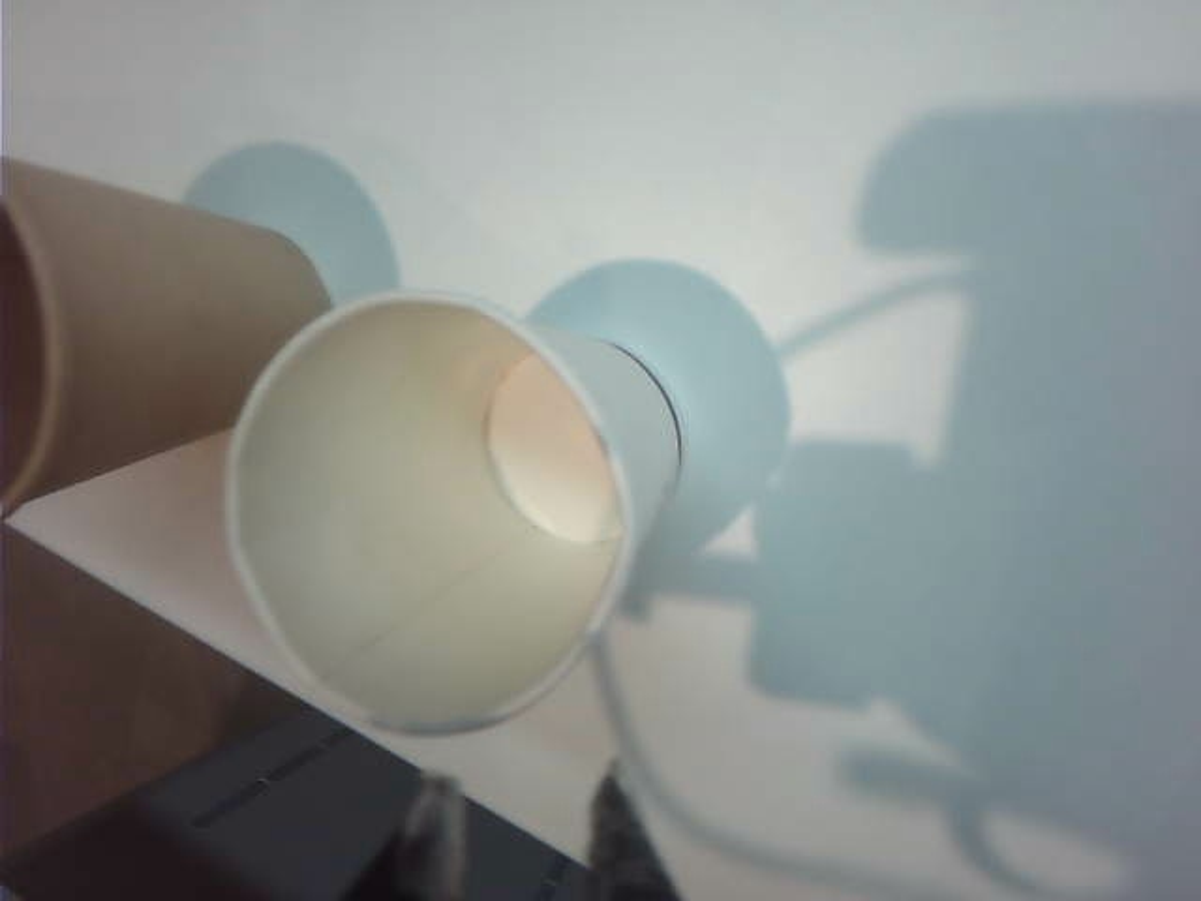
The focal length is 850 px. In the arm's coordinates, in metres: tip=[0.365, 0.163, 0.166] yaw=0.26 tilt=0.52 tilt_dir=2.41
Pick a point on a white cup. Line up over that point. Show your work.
White cup: at (453, 470)
Spot straight below the gripper: (731, 538)
Gap right in the picture: about -0.068 m
Gap up in the picture: about 0.015 m
Picture right, in the arm's axes = (cos(yaw), sin(yaw)) = (cos(0.26), sin(0.26)) = (0.966, 0.257)
Picture up, in the arm's axes = (-sin(yaw), cos(yaw)) = (-0.257, 0.966)
Move = gap right * picture right + gap up * picture up = -0.068 * (0.966, 0.257) + 0.015 * (-0.257, 0.966) = (-0.070, -0.003) m
Goal = tip + move = (0.365, 0.163) + (-0.070, -0.003) = (0.295, 0.160) m
Length of the move = sqrt((-0.070)^2 + (-0.003)^2) = 0.070 m
Already lined up (within 0.02 m)? 0.070 >= 0.02, so no
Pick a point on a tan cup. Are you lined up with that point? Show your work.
Tan cup: at (147, 308)
Spot straight below the gripper: (731, 538)
Gap right in the picture: about -0.109 m
Gap up in the picture: about 0.054 m
Picture right, in the arm's axes = (cos(yaw), sin(yaw)) = (cos(0.26), sin(0.26)) = (0.966, 0.257)
Picture up, in the arm's axes = (-sin(yaw), cos(yaw)) = (-0.257, 0.966)
Move = gap right * picture right + gap up * picture up = -0.109 * (0.966, 0.257) + 0.054 * (-0.257, 0.966) = (-0.119, 0.024) m
Goal = tip + move = (0.365, 0.163) + (-0.119, 0.024) = (0.246, 0.187) m
Length of the move = sqrt((-0.119)^2 + 0.024^2) = 0.121 m
Lined up (within 0.02 m)? 0.121 >= 0.02, so no
